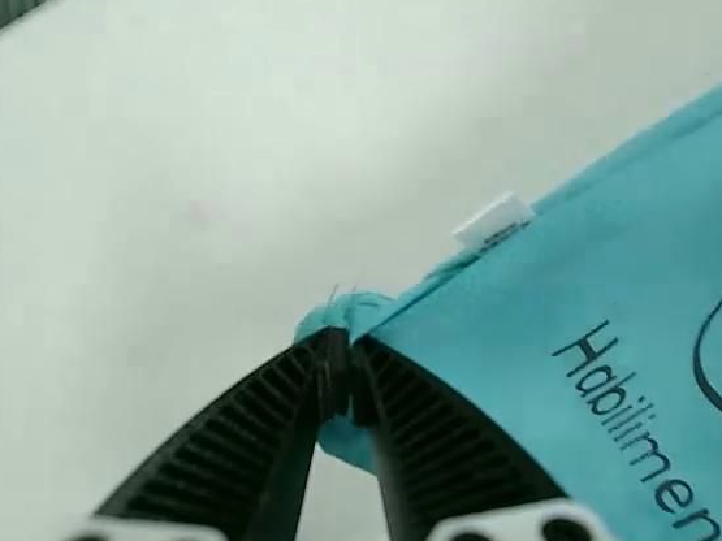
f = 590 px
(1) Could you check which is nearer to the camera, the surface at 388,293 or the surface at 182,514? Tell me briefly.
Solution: the surface at 182,514
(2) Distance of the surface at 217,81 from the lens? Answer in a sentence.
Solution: That's 31.5 cm.
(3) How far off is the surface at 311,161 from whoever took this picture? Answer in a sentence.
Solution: I'd say 28.8 cm.
